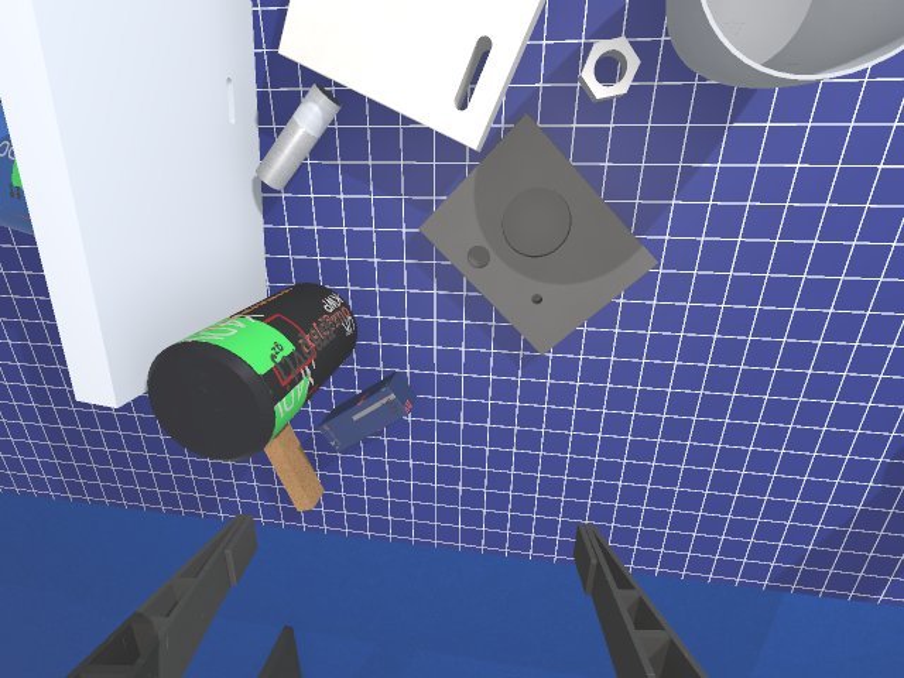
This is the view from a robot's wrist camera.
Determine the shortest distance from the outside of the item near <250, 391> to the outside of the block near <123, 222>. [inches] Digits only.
0.2
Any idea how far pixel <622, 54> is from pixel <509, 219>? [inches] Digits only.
3.9
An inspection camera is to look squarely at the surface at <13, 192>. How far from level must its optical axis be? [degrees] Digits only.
86
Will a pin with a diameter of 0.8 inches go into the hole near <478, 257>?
no
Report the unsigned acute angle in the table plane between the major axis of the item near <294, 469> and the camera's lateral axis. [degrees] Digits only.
71
